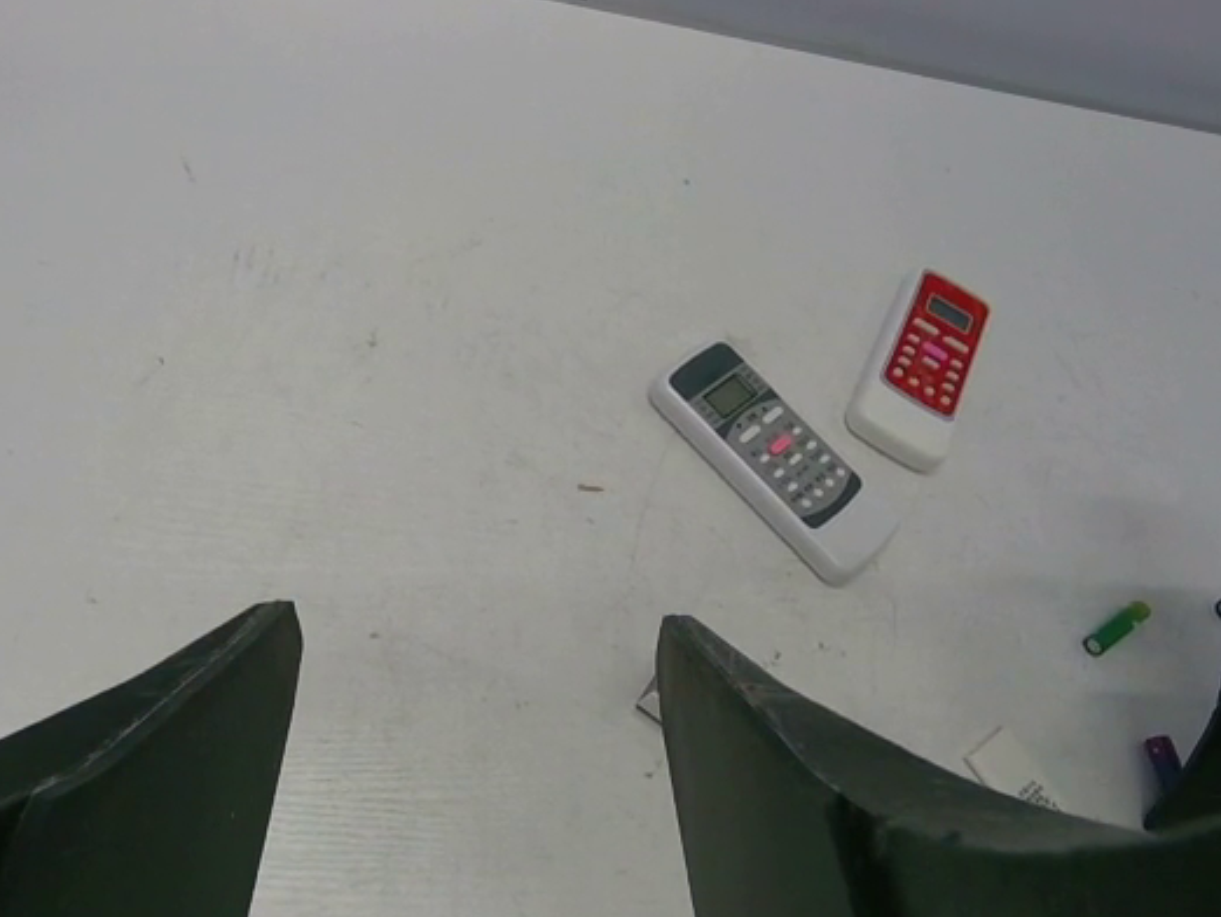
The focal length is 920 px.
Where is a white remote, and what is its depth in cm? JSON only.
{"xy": [815, 501], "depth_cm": 43.2}
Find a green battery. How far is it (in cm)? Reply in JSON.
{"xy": [1135, 609], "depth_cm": 45.8}
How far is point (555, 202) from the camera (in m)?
0.501
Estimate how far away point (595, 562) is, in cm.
41.0
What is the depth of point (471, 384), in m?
0.436
